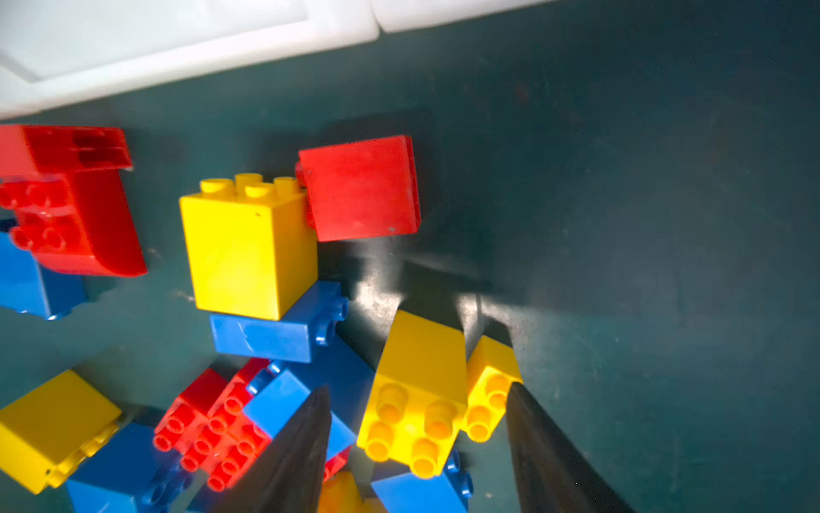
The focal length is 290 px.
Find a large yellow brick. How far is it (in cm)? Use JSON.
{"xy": [417, 405], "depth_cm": 9.7}
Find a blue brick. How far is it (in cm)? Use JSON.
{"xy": [132, 478], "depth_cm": 14.8}
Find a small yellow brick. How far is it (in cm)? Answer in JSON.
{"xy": [493, 372], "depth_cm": 11.2}
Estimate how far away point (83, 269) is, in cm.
12.6
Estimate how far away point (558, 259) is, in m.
0.116
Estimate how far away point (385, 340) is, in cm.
13.6
